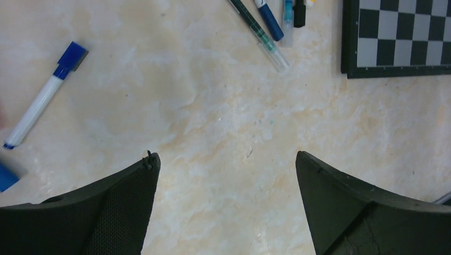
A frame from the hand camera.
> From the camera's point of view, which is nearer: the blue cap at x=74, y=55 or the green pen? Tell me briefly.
The blue cap, I think.
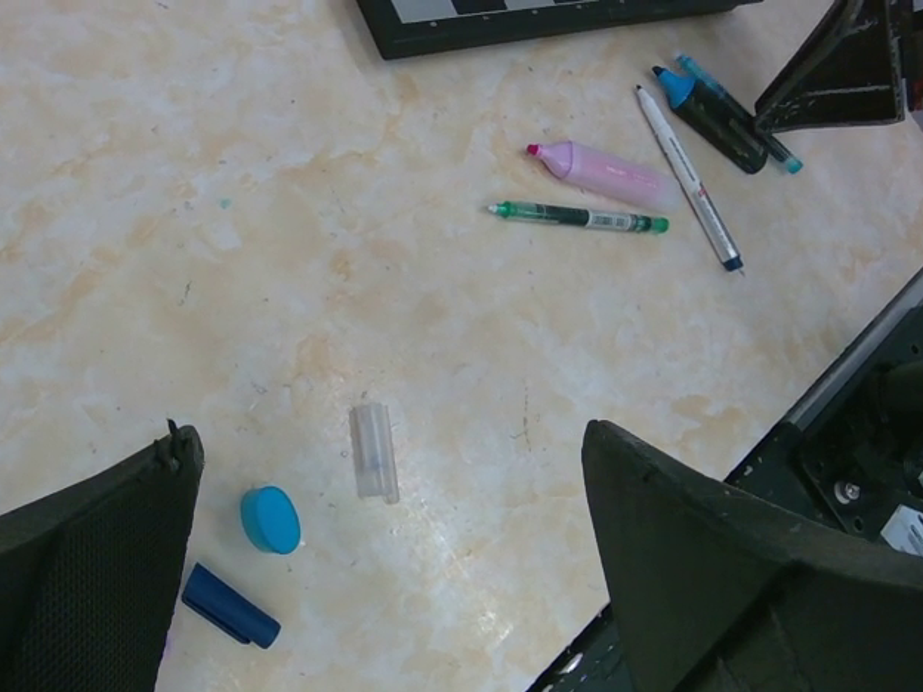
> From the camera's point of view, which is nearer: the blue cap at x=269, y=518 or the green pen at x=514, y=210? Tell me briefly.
The blue cap, I think.
